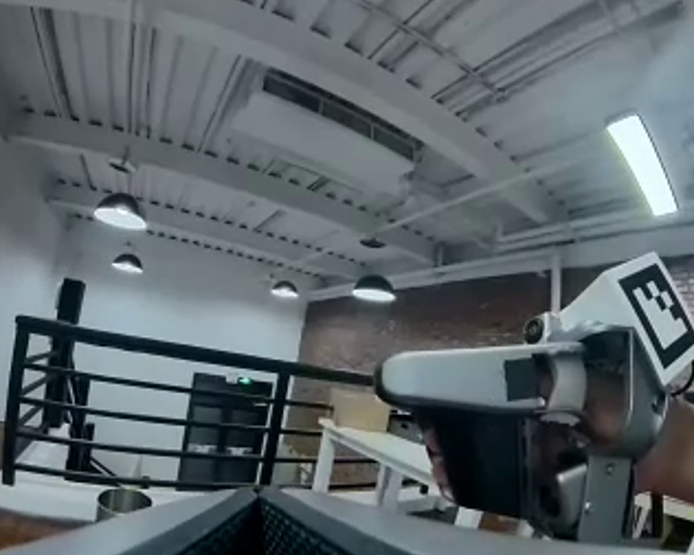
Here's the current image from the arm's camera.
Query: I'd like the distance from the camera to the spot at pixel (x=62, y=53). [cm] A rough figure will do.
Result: 179 cm
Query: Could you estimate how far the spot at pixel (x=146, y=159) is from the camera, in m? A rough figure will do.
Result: 2.96 m
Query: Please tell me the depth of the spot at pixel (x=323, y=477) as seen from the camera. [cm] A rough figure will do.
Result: 139 cm
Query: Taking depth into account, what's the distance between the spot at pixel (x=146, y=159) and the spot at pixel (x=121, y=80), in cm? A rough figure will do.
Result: 91 cm
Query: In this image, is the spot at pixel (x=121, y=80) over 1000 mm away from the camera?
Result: yes
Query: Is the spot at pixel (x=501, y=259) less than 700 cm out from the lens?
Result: yes
